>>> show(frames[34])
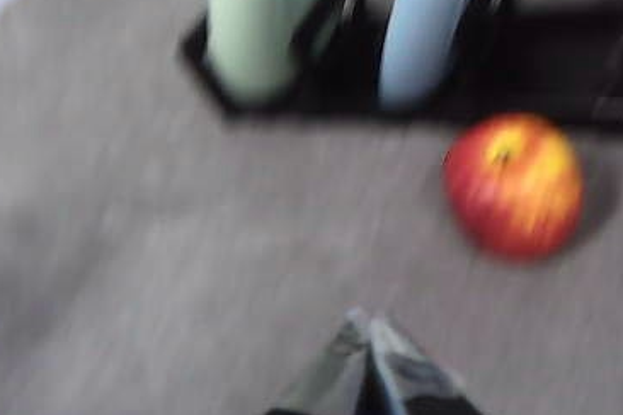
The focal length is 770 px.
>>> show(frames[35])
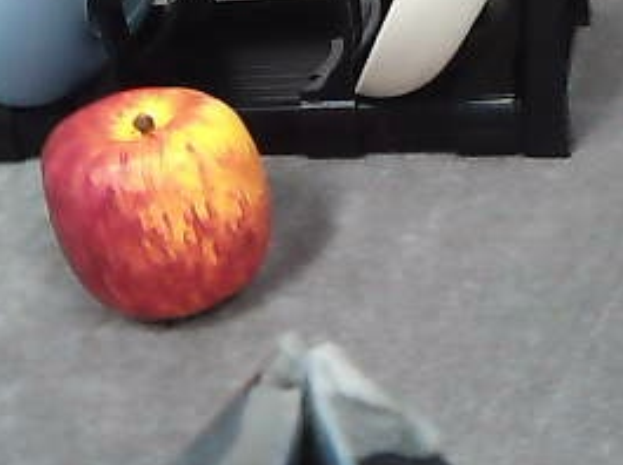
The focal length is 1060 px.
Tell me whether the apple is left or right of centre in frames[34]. Right
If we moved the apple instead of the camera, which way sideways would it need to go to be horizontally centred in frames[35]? Right
